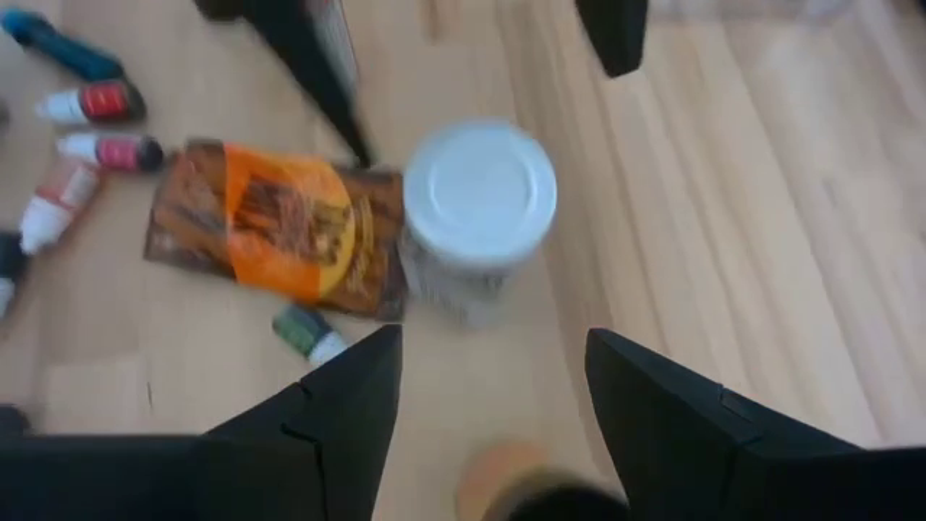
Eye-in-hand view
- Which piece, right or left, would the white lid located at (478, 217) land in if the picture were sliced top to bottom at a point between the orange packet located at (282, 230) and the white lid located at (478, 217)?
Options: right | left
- right
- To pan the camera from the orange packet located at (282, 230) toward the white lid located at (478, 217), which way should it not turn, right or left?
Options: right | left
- left
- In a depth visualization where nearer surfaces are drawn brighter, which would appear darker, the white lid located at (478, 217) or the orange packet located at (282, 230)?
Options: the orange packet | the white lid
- the orange packet
